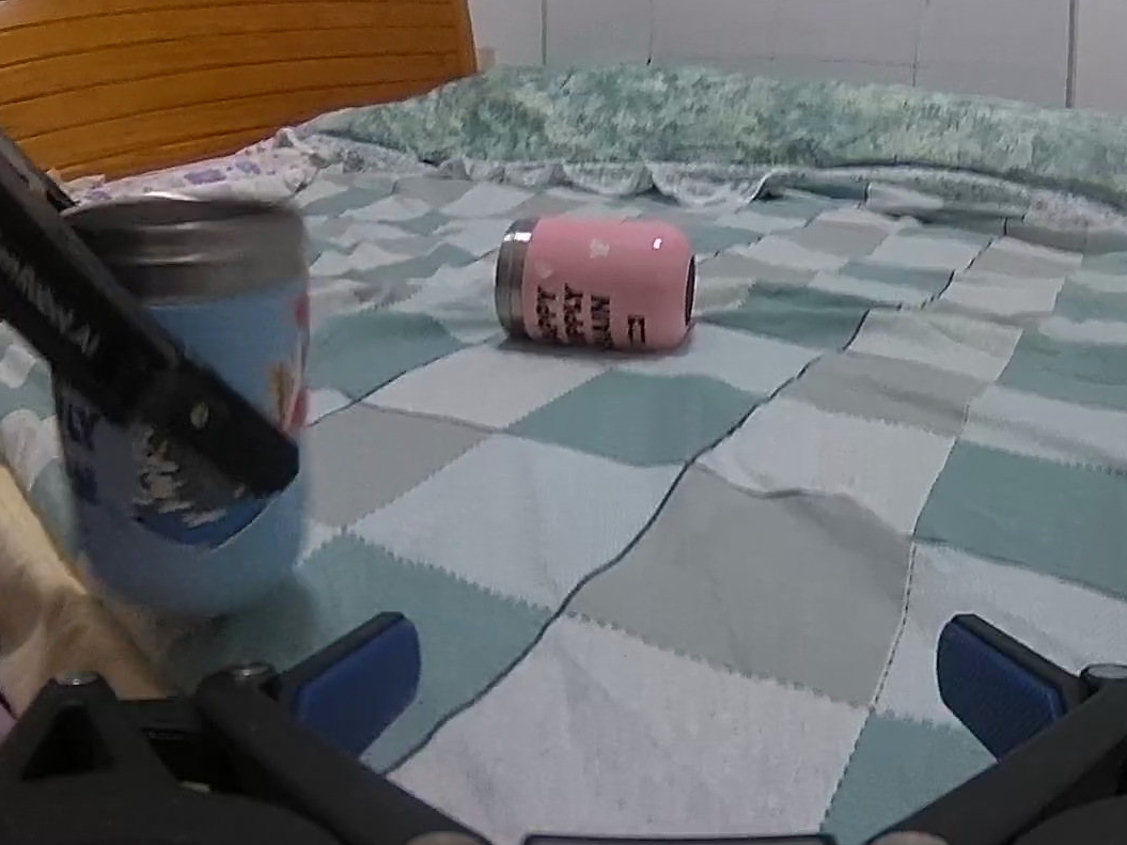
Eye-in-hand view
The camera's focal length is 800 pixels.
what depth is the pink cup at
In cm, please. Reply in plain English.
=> The range from the camera to the pink cup is 46.9 centimetres.
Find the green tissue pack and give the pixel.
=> I can't tell, because I don't see any green tissue pack.
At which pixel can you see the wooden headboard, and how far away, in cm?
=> 221,56, 142.7 centimetres
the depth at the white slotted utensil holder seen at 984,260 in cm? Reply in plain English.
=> I don't see any white slotted utensil holder in this image.
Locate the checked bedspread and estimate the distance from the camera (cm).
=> 787,517, 29.4 centimetres
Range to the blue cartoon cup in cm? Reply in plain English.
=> The distance between the lens and the blue cartoon cup is 18.4 centimetres.
